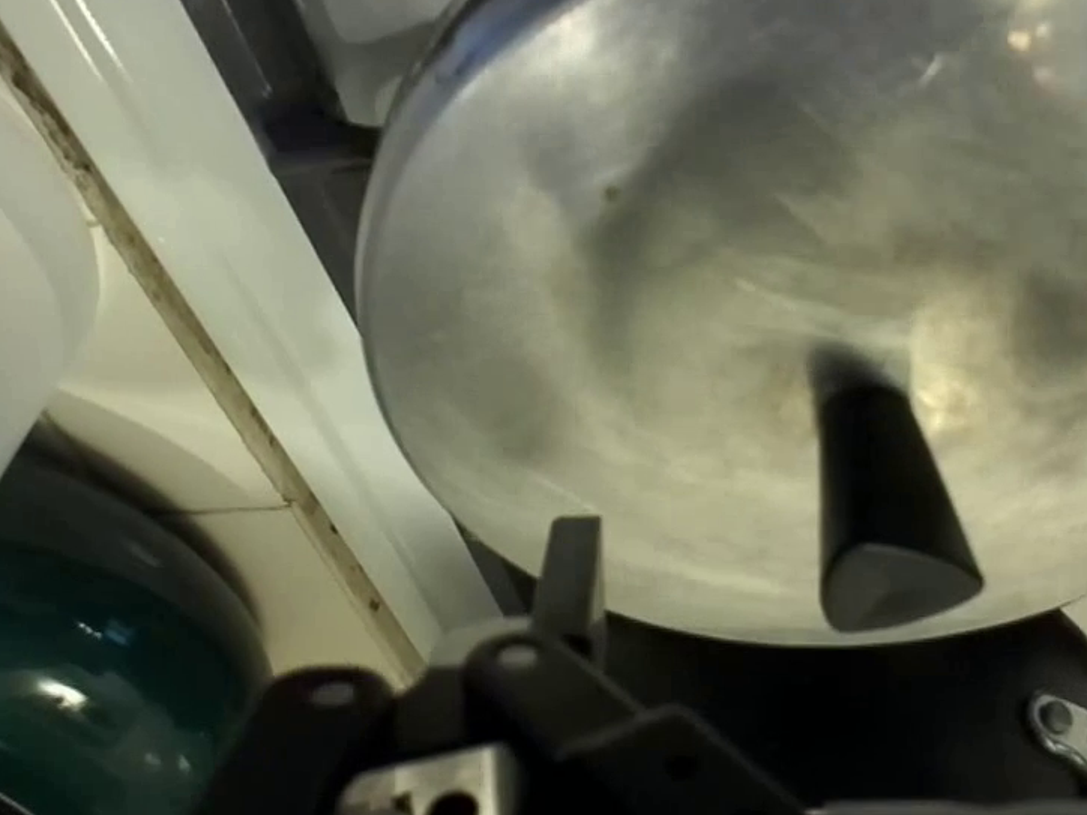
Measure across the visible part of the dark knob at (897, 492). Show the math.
Physical size ≈ 3.4 cm
Edge pixels: (893, 385), (903, 624)
Apparent size = √((903 − 893)² + (624 − 385)²) = 239 px
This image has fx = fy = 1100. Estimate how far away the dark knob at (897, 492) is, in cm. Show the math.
Distance = focal length × physical size ÷ apparent size = 1100 × 3.4 ÷ 239 = 15.6 cm
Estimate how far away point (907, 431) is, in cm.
15.5
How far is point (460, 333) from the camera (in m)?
0.163
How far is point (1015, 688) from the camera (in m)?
0.285
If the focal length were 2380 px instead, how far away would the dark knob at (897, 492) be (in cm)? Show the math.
Distance = focal length × physical size ÷ apparent size = 2380 × 3.4 ÷ 239 = 33.9 cm
